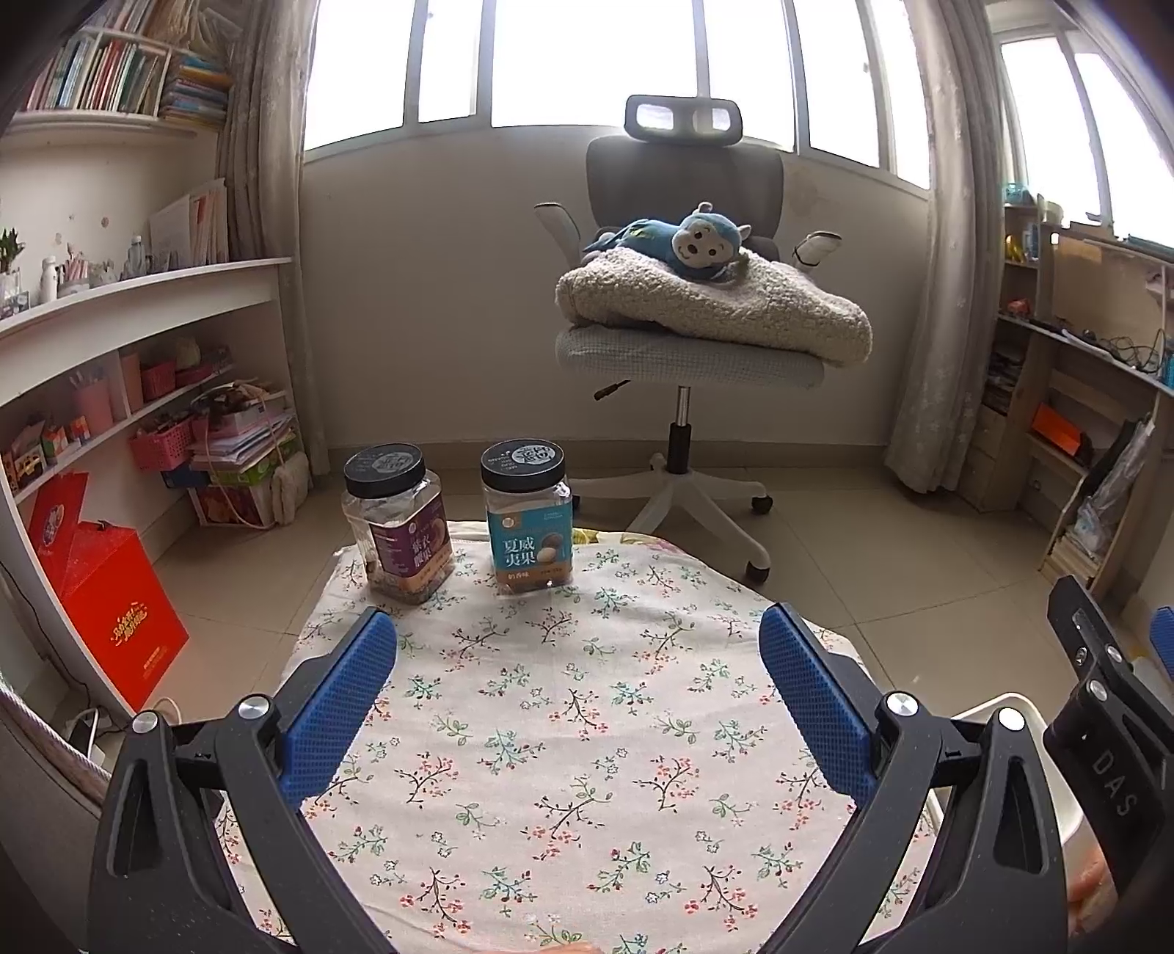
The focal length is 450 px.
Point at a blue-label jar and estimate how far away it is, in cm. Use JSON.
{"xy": [527, 494], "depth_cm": 47.1}
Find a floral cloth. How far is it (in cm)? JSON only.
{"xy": [588, 759], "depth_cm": 33.3}
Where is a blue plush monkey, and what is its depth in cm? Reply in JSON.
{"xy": [698, 246], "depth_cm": 66.5}
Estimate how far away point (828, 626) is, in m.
0.80
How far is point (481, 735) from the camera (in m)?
0.35
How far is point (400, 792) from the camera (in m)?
0.29
